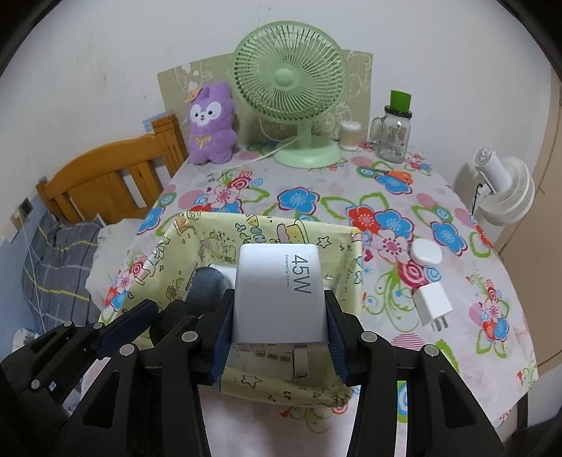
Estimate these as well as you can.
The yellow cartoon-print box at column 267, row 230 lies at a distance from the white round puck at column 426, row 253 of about twenty-three centimetres.
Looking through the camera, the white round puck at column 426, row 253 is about twenty-six centimetres away.
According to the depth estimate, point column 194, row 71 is forty-two centimetres from the camera.
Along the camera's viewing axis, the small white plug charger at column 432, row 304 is twenty centimetres out.
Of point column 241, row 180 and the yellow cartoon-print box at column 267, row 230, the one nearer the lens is the yellow cartoon-print box at column 267, row 230.
